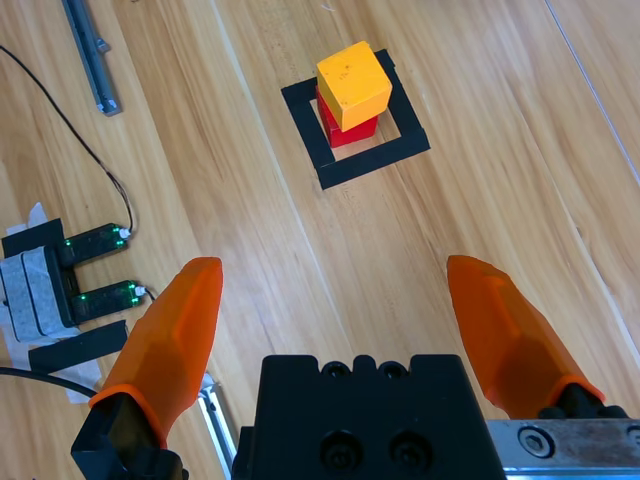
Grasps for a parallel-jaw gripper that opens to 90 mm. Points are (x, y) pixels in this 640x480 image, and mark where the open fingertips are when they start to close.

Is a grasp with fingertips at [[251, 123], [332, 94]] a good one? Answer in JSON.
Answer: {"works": false, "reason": "finger_hits_object"}

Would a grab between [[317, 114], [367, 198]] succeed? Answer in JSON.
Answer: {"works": false, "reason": "slips"}

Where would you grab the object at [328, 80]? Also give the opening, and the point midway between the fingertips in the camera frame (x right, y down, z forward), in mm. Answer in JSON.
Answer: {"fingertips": [[298, 109], [399, 74]], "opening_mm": 83, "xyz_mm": [22, -120, 301]}

